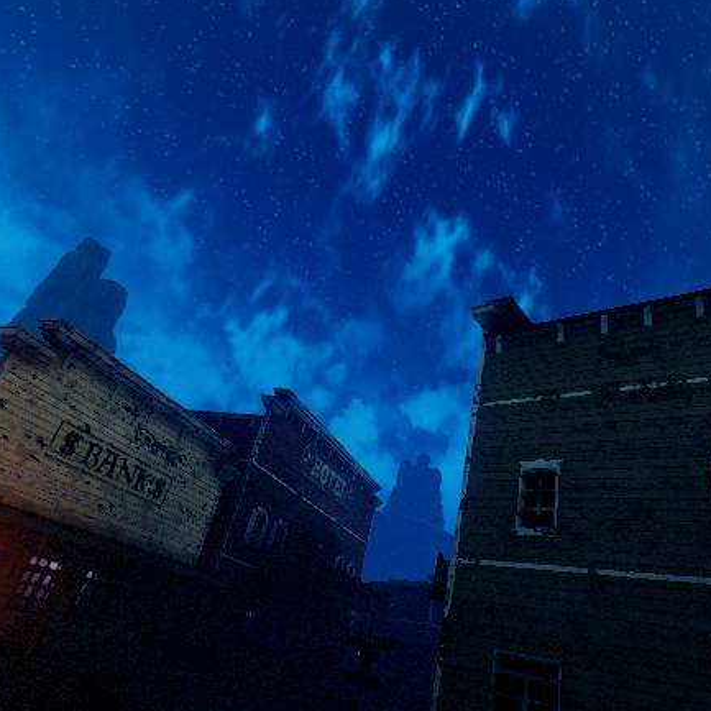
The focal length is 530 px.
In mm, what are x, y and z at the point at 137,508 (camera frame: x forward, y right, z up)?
(18048, -7088, -5052)

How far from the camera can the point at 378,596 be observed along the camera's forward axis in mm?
30093

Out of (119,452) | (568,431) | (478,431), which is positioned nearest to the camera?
(568,431)

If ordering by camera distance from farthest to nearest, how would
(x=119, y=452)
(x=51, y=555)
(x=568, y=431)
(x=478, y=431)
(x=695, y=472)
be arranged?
(x=119, y=452)
(x=51, y=555)
(x=478, y=431)
(x=568, y=431)
(x=695, y=472)

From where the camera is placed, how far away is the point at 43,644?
1521cm

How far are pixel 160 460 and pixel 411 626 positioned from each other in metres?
25.7

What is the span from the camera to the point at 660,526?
955cm

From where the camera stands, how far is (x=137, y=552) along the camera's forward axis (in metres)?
16.8

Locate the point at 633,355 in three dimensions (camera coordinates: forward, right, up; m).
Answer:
(11.66, 6.48, -0.01)

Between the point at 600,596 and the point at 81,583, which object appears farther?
the point at 81,583

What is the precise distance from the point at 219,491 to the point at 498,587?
13688mm

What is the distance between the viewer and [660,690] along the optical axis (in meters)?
8.34

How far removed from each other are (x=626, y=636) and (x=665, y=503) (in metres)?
2.56

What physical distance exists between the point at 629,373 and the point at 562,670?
20.8 feet

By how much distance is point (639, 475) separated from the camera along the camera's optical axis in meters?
10.3

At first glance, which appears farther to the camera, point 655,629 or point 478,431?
point 478,431

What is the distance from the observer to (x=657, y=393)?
10.9 meters

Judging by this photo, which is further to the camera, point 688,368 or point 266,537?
point 266,537

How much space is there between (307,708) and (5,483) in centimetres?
1650

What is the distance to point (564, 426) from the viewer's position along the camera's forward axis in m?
11.9

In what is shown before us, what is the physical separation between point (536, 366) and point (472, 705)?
303 inches

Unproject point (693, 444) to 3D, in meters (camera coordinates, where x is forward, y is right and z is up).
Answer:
(9.87, 6.76, -1.78)

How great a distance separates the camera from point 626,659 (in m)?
8.87
